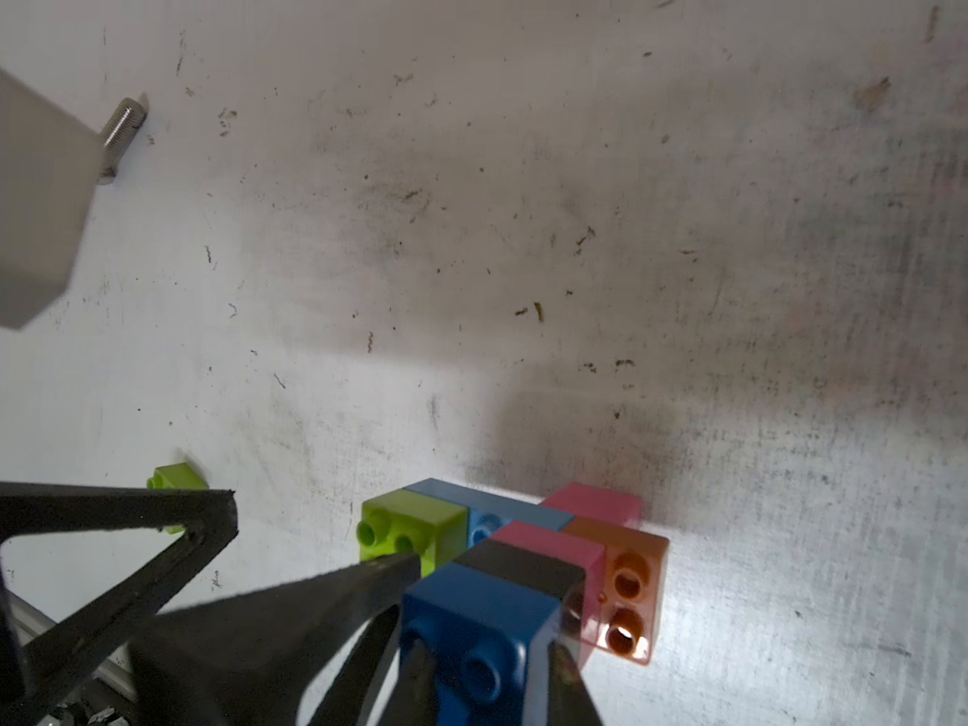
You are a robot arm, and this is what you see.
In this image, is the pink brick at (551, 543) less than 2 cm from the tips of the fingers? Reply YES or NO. NO
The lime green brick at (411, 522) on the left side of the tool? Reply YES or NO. YES
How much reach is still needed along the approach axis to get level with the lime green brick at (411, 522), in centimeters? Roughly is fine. Estimated 7 cm.
